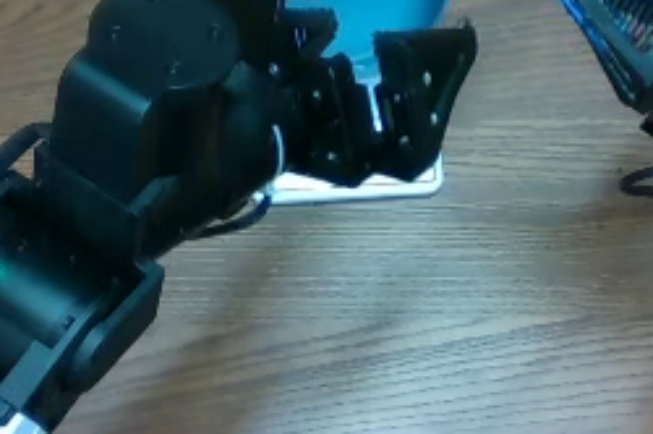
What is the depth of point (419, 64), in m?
0.525
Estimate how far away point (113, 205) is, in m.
0.455
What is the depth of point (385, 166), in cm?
55.5
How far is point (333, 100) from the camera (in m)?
0.528
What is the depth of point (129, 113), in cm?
41.8
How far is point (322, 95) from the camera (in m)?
0.531
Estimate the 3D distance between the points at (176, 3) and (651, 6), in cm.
37.4
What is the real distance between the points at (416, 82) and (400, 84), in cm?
0.7
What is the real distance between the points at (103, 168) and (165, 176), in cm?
3.1
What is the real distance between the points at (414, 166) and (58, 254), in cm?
17.2
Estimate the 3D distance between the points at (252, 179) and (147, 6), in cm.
10.8
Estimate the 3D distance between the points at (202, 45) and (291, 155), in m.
0.113
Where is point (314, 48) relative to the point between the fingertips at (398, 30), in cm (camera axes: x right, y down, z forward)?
-4.3, 0.7, 2.6
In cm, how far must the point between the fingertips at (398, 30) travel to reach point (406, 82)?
9.8
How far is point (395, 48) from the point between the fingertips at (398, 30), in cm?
9.9
